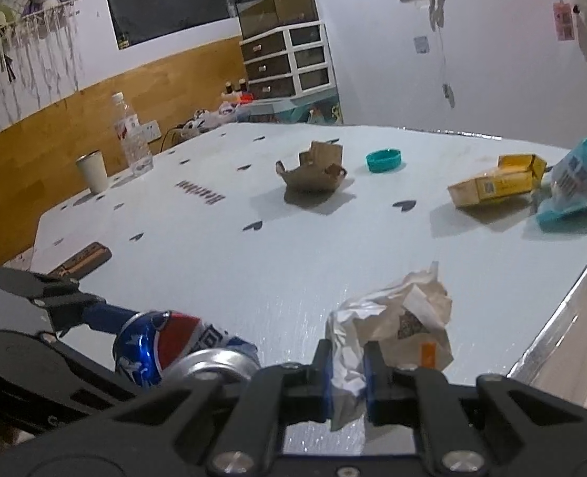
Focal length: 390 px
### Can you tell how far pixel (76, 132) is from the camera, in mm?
About 1507 millimeters from the camera.

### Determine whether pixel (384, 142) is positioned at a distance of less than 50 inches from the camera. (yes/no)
Yes

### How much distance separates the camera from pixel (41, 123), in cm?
It's roughly 141.1 centimeters from the lens.

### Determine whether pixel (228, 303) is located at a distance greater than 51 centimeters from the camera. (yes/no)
No

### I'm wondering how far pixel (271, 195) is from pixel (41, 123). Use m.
Around 1.455 meters.

